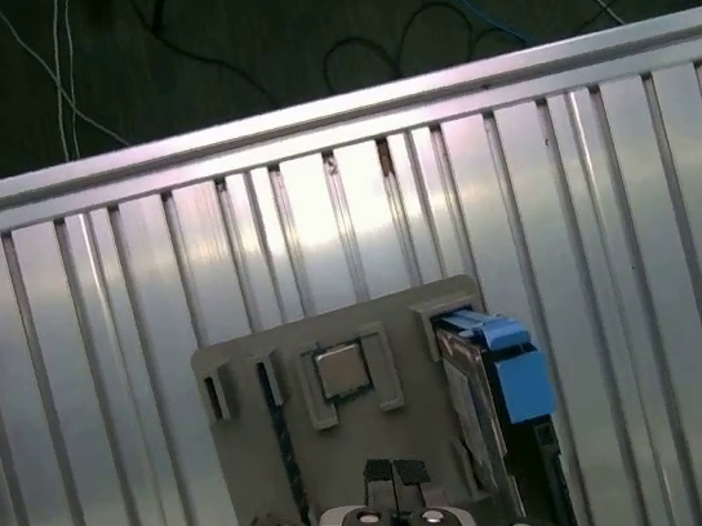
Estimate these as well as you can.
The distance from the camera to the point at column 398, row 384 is 34.8 cm.
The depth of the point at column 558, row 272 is 36.9 cm.
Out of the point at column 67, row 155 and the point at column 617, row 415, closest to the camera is the point at column 617, row 415.
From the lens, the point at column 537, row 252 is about 37.0 cm away.
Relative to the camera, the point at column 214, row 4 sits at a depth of 123.8 cm.
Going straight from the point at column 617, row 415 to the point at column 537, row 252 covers 13.4 cm.
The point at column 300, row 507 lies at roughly 33.7 cm from the camera.
